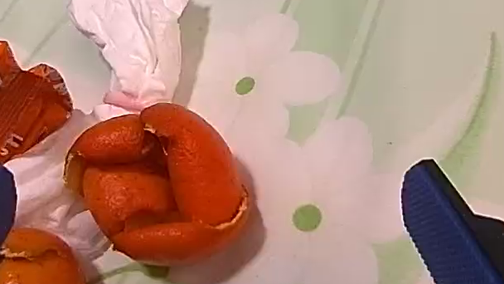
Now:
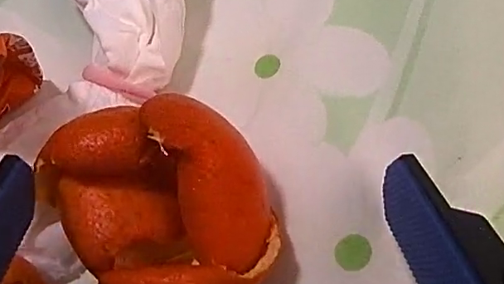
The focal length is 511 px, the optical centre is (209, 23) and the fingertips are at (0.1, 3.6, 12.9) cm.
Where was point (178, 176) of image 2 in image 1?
[167, 157]
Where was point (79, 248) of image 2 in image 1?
[100, 218]
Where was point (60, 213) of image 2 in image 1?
[87, 198]
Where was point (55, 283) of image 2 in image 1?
[83, 259]
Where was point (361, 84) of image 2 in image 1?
[317, 93]
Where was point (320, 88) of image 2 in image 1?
[285, 99]
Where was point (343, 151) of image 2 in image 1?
[300, 144]
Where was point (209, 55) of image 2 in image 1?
[201, 80]
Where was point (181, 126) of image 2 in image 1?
[167, 121]
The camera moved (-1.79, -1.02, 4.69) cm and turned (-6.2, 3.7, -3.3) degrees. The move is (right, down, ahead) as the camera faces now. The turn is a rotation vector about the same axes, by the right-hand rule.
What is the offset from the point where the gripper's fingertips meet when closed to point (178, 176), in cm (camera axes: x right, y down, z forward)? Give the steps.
In image 1: (167, 157)
Lens distortion: small
Without the rotation = (167, 157) rotated by (6.2, -3.7, 3.3) degrees = (129, 97)
Disparity in y = 97 - 176 = -79 px
Pixels from centre = 97 - 23 = 74 px
Depth = (focal length * move down - pixels from centre * move ahead) / disparity = (511 * (-1.02) - 74 * 4.69) / (-79) = (-521.22 - 347.06) / (-79) = -868.28 / (-79) = 11.0 cm
Right of the camera = (x - centre x) * depth / focal length = (178 - 209) * 11.0 / 511 = -0.7 cm
Down from the camera = (y - centre y) * depth / focal length = (176 - 23) * 11.0 / 511 = 3.3 cm
From the fingertips = (right, down, depth) - fingertips = (-0.7, 3.3, 11.0) - (0.1, 3.6, 12.9) = (-0.8, -0.3, -1.9) cm
Between the fingers? yes
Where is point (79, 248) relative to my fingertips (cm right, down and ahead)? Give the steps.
In image 1: (100, 218)
Lens distortion: significant, but it mostly cancels in the depth
Without the rotation = (100, 218) rotated by (6.2, -3.7, 3.3) degrees = (60, 152)
Disparity in y = 152 - 248 = -96 px
Pixels from centre = 152 - 23 = 129 px
Depth = (focal length * move down - pixels from centre * move ahead) / disparity = (511 * (-1.02) - 129 * 4.69) / (-96) = (-521.22 - 605.01) / (-96) = -1126.23 / (-96) = 11.7 cm
Right of the camera: about -3.3 cm
Down from the camera: about 5.7 cm
From the fingertips = (right, down, depth) - fingertips = (-3.3, 5.7, 11.7) - (0.1, 3.6, 12.9) = (-3.4, 2.1, -1.2) cm
Between the fingers? maybe
